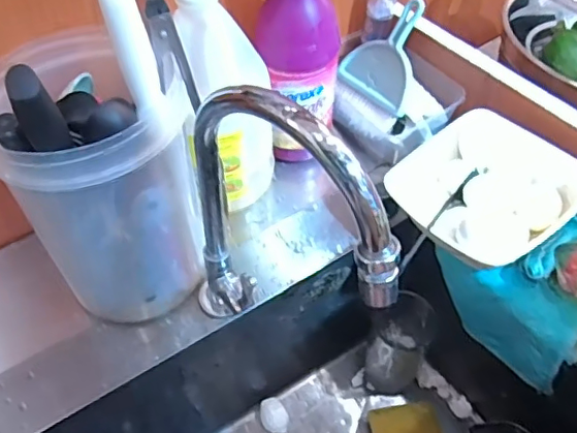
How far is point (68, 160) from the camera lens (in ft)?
1.28

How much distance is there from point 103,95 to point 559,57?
496 millimetres

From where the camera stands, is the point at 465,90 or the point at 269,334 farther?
the point at 269,334

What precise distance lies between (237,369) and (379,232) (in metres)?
0.47

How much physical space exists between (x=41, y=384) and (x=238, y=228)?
0.26 metres

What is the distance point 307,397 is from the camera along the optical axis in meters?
0.71

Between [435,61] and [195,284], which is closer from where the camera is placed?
[195,284]

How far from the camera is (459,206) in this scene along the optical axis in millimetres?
589

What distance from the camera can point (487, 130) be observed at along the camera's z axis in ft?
2.02

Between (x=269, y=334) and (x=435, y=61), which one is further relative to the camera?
(x=269, y=334)

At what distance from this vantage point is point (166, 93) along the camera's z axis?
0.44 m

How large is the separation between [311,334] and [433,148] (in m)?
0.28

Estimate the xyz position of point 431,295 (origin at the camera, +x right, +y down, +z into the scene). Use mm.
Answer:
(157, 86, 658)

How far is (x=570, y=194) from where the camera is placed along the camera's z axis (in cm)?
57.9

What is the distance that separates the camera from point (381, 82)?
688 mm

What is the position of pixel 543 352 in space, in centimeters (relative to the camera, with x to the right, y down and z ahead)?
(23.5, 12.6, 56.3)

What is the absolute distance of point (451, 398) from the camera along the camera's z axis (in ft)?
2.38

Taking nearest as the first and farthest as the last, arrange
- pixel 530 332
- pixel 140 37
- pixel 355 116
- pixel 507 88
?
pixel 140 37
pixel 530 332
pixel 507 88
pixel 355 116

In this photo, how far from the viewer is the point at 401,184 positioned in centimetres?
62.4

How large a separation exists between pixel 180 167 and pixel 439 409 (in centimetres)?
45.0

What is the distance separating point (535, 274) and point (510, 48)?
0.26m

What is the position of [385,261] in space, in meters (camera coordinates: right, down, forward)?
(0.056, 0.026, 0.346)

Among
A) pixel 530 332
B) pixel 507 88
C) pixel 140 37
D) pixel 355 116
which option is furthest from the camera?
pixel 355 116
